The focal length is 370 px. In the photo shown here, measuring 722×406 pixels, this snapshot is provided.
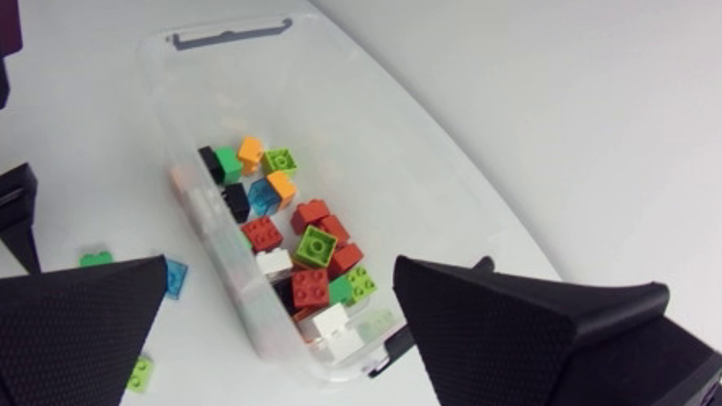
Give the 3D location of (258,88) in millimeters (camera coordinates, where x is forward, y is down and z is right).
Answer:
(362, -119, -105)

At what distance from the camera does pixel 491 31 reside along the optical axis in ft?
1.61

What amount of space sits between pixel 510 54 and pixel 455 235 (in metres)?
0.34

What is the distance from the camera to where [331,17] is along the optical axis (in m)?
0.69

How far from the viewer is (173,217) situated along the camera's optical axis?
1.145ft

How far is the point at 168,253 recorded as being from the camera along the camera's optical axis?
0.33 metres

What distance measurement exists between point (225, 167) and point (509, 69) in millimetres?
423

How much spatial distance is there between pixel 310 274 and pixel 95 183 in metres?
0.25

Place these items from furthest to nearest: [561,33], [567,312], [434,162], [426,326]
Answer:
[561,33] > [434,162] > [426,326] > [567,312]

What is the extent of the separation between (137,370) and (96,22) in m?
0.54

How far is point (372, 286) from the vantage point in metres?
0.38

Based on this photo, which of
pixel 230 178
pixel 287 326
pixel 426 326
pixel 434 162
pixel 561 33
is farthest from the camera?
pixel 561 33

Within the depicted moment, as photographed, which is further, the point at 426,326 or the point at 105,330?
the point at 426,326

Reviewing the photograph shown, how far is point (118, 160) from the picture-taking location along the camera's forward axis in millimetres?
350

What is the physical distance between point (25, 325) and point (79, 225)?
34.9 centimetres

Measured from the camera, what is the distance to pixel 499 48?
49.6 centimetres

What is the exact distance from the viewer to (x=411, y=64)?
61.8 centimetres

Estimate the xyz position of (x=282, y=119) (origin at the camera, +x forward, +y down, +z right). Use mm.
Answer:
(403, -93, -87)

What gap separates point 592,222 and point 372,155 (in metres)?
0.40

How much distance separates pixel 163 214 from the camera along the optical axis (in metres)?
0.35

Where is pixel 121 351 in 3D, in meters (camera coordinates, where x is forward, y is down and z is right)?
(0.066, 0.036, -0.052)

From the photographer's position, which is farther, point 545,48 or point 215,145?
point 545,48
